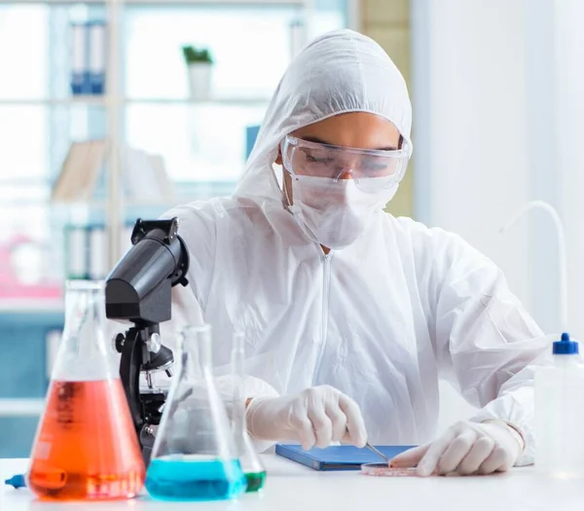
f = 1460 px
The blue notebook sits 1.67 m from the camera.
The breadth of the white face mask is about 0.13 m.
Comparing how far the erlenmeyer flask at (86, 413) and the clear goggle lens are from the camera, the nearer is the erlenmeyer flask.
